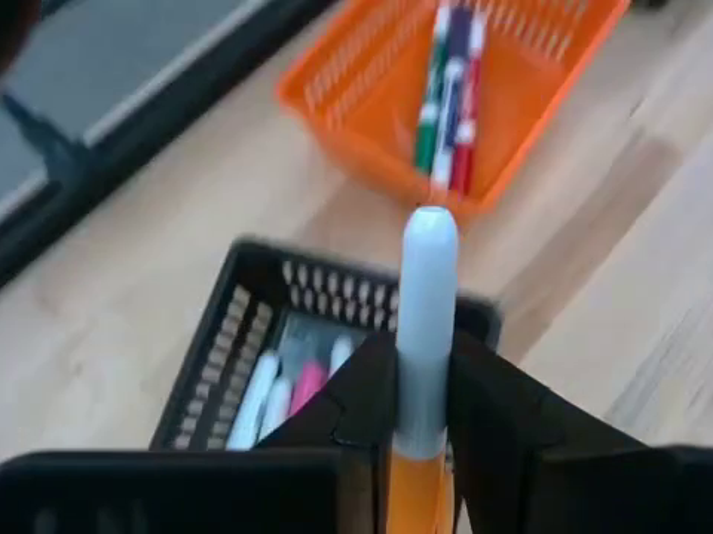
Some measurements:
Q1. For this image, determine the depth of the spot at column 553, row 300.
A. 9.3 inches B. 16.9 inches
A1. A. 9.3 inches

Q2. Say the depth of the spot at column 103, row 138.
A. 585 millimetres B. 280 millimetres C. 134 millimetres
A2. B. 280 millimetres

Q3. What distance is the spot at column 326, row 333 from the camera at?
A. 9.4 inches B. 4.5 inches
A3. A. 9.4 inches

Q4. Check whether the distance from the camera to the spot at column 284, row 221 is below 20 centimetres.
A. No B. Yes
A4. A. No

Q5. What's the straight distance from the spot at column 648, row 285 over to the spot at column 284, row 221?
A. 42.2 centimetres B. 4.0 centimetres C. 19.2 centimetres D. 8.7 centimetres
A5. C. 19.2 centimetres

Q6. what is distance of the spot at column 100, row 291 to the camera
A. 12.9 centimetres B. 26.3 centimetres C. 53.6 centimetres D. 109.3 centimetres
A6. B. 26.3 centimetres

